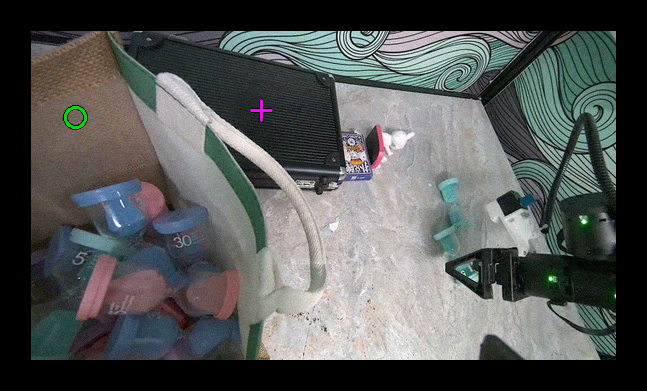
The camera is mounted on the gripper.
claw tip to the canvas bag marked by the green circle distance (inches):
9
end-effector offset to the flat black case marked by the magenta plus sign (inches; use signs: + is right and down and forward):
-6, -2, 13
